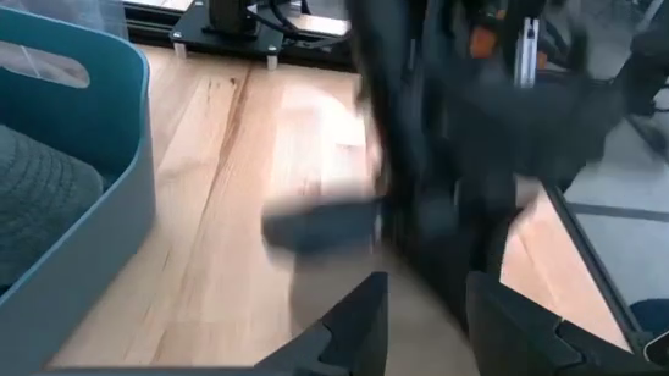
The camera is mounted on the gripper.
Prompt: To reach the grey hat at (50,183) from the image centre, should the gripper move towards or away from the image's left edge?
Response: towards

Prompt: Turned upside down, would this picture show the grey hat at (50,183) on the gripper's left?
Response: no

